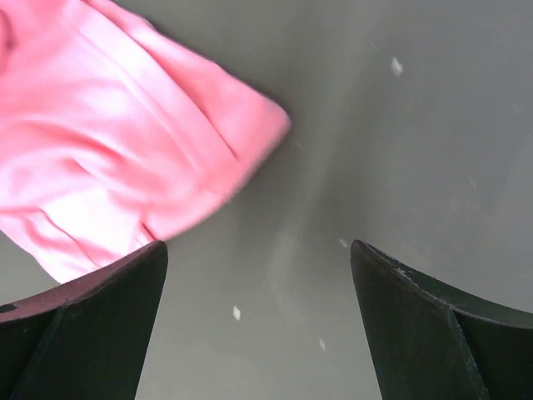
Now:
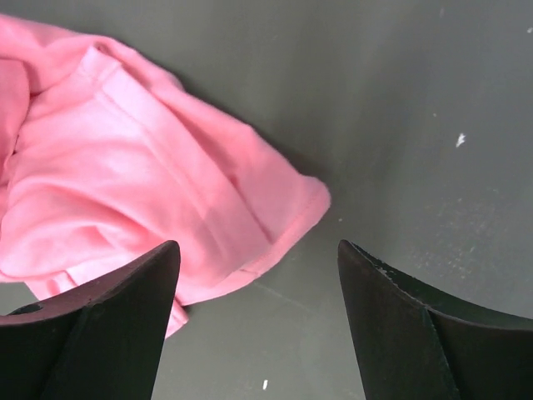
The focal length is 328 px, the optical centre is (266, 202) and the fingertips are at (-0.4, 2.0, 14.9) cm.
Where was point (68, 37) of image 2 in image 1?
out of view
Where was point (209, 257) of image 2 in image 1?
[183, 178]
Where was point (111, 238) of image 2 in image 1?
[90, 168]
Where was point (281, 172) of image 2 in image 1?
[245, 99]
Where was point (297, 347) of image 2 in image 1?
[266, 274]
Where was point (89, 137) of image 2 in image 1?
[68, 77]
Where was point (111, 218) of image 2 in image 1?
[90, 148]
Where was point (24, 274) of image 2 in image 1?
[2, 205]
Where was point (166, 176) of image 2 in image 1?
[142, 109]
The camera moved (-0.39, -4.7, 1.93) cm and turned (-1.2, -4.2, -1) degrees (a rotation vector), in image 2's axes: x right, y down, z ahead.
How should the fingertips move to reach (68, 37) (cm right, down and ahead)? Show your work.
In image 1: out of view, so can't triangulate
Depth by eye ≈ 19.3 cm
Right of the camera ≈ -11.8 cm
Down from the camera ≈ -9.9 cm
Offset = (right, down, depth) − fingertips = (-11.8, -9.9, 19.3) − (-0.4, 2.0, 14.9) = (-11.4, -11.9, 4.4) cm
Between the fingers? no
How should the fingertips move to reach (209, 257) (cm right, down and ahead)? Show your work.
In image 1: (183, 178)
Lens distortion: small
Corrected for the turn = (183, 178) rotated by (1.2, 4.2, 1) degrees = (209, 170)
Shift in y = 170 − 257 = -87 px
Pixels from centre = 170 − 202 = -32 px
Depth = (focal length × move down − pixels from centre × move ahead) ÷ shift = (328 × (-4.7) − (-32) × 1.93) ÷ (-87) = (-1541.6 − (-61.76)) ÷ (-87) = -1479.84 ÷ (-87) = 17.0 cm
Right of the camera = (x − centre x) × depth ÷ focal length = (209 − 266) × 17.0 ÷ 328 = -3.0 cm
Down from the camera = (y − centre y) × depth ÷ focal length = (257 − 202) × 17.0 ÷ 328 = 2.9 cm
Offset = (right, down, depth) − fingertips = (-3.0, 2.9, 17.0) − (-0.4, 2.0, 14.9) = (-2.6, 0.9, 2.1) cm
Between the fingers? no
